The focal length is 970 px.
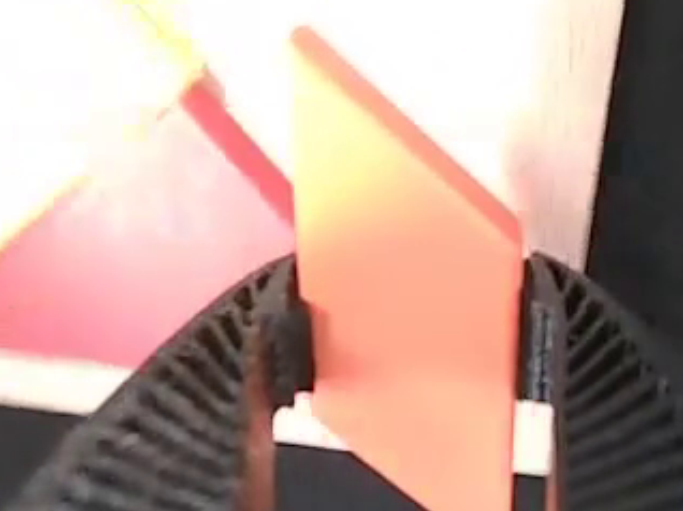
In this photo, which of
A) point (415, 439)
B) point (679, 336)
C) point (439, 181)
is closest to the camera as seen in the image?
point (439, 181)

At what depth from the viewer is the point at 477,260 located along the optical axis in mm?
120

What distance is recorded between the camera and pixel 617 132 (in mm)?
148

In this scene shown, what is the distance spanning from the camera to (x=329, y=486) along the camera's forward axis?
187mm

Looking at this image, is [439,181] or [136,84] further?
[136,84]

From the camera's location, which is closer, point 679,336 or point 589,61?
point 589,61

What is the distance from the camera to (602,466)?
0.093m

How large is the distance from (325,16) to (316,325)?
0.047 meters

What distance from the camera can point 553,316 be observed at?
4.61 inches

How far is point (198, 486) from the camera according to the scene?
0.095 metres

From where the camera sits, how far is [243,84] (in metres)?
0.155

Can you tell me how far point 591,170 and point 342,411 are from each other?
52 millimetres

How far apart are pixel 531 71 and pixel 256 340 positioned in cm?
6.0

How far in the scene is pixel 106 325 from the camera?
6.85 inches

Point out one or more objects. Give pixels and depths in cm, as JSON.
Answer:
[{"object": "orange parallelogram", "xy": [402, 211], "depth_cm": 12.1}]

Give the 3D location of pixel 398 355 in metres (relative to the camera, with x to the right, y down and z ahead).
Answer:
(0.008, 0.013, 0.131)

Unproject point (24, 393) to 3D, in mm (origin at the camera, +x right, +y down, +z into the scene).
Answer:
(-56, 24, 187)

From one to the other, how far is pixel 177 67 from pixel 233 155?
0.053ft
